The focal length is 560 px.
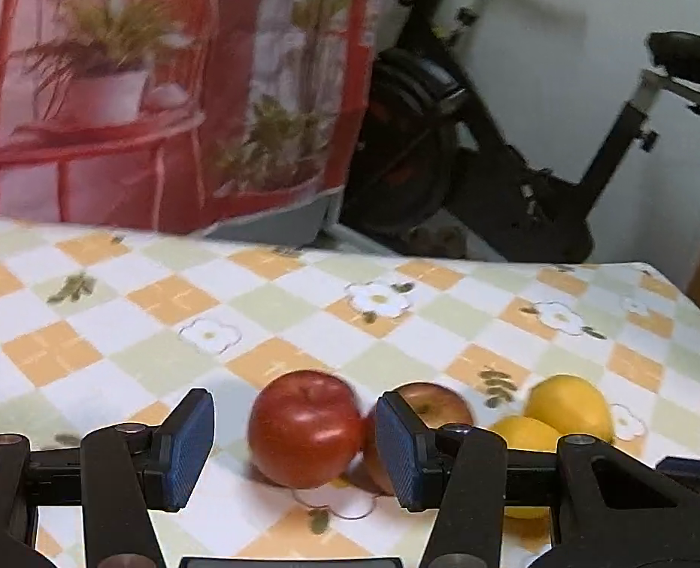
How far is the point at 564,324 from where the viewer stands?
50.9cm

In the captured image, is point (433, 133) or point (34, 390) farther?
point (433, 133)

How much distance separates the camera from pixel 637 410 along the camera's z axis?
41.1cm

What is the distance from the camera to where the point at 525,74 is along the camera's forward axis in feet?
4.75

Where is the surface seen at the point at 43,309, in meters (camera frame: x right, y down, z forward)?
(-0.230, 0.021, 0.379)

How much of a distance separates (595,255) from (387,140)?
0.67 metres

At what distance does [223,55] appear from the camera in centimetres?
95.8

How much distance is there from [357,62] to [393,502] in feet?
3.83

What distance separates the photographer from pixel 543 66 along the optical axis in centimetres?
141.2

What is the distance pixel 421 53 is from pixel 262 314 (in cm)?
112.0

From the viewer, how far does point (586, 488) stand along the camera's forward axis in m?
0.08

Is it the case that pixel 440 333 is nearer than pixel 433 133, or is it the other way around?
pixel 440 333

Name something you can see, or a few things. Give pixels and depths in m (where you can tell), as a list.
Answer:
- printed backdrop [78, 26]: 0.698 m
- red apple [304, 428]: 0.270 m
- lemons [571, 407]: 0.325 m
- exercise bike [529, 169]

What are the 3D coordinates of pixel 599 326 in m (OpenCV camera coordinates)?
(0.249, 0.043, 0.520)

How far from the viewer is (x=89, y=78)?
0.76 m

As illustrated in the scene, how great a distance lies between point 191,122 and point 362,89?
51.0 cm

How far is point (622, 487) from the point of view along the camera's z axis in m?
0.08

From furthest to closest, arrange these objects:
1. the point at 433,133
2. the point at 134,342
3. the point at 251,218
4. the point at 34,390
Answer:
1. the point at 433,133
2. the point at 251,218
3. the point at 134,342
4. the point at 34,390
